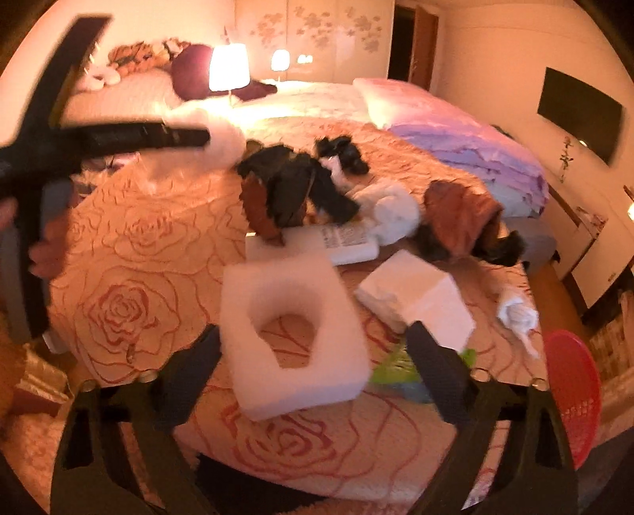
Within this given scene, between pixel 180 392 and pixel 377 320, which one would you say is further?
pixel 377 320

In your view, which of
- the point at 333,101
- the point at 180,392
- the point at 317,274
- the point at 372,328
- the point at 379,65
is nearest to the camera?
the point at 180,392

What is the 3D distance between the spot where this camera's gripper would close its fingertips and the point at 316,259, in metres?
0.039

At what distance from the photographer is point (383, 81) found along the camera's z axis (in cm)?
151.5

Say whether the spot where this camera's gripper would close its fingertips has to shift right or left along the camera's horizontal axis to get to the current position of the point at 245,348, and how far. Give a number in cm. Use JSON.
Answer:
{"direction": "left", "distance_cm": 3.2}

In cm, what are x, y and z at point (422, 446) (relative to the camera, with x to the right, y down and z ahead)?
(6.3, 10.8, 10.1)

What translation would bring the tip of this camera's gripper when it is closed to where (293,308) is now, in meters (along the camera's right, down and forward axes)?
(-0.014, -0.008, 0.017)

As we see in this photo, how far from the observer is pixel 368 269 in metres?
0.189

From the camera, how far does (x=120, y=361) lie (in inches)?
4.71

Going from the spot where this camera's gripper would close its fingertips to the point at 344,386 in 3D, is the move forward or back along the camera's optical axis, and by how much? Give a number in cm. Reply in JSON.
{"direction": "back", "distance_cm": 3.2}

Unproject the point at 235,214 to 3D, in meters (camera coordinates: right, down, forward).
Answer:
(-0.076, -0.045, 0.227)

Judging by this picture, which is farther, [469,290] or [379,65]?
[379,65]

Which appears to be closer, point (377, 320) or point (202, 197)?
point (377, 320)

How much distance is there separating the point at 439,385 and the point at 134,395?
0.341ft

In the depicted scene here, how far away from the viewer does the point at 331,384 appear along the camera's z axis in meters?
0.095

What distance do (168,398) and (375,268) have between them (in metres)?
0.167

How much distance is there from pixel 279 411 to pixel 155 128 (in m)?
0.158

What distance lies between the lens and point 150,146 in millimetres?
100

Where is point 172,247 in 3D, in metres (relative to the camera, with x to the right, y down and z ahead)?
(-0.128, -0.013, 0.194)

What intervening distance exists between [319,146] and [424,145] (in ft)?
1.952

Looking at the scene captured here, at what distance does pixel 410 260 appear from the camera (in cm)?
18.0

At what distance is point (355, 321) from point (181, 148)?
0.165m

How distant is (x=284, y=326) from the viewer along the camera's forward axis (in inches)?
6.06

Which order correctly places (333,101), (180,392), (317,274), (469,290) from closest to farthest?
(180,392) → (317,274) → (469,290) → (333,101)

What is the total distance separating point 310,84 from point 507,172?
1881 mm

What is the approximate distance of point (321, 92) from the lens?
1.441 metres

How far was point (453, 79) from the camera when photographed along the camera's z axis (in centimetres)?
250.5
